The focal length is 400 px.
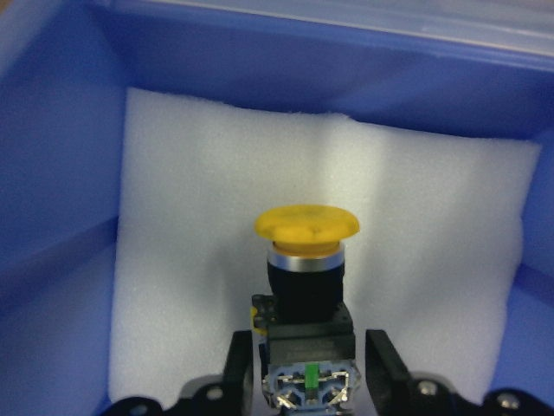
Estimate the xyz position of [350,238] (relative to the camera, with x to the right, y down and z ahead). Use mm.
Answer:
(31, 13, 175)

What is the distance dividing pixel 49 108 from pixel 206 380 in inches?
3.64

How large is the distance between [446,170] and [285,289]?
0.09 m

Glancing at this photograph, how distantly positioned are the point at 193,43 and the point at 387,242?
0.11m

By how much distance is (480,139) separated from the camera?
0.17 metres

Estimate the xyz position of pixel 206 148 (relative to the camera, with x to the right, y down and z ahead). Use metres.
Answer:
(-0.030, -0.025, 0.167)

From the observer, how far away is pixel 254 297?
15.9cm

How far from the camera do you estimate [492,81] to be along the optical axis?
14.0cm

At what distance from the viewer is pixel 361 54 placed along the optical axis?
0.13m

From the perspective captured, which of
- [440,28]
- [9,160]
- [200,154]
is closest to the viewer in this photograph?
[9,160]

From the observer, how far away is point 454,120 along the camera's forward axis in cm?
16.7

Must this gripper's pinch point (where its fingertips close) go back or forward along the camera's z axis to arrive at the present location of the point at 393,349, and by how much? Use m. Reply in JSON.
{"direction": "back", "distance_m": 0.023}

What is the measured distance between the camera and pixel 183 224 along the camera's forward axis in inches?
6.75

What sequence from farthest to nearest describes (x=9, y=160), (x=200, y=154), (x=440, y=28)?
(x=200, y=154), (x=440, y=28), (x=9, y=160)

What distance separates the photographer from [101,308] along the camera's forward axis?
0.17 m

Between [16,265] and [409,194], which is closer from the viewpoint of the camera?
[16,265]

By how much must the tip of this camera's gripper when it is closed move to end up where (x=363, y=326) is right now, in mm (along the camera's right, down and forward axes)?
(27, -4, 21)

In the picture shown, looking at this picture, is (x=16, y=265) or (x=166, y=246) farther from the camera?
(x=166, y=246)

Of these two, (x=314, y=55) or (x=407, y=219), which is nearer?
(x=314, y=55)

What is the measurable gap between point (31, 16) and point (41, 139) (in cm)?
3.2

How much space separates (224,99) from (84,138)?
0.189ft

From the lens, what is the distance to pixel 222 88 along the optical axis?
0.16 metres

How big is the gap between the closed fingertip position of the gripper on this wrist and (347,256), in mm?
44

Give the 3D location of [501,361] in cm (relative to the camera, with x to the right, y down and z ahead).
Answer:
(10.1, 7.0, 18.2)

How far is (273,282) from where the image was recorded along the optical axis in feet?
0.49

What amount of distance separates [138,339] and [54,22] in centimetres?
12.9

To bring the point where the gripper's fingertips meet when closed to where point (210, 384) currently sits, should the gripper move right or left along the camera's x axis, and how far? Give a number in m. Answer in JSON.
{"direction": "left", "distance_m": 0.031}
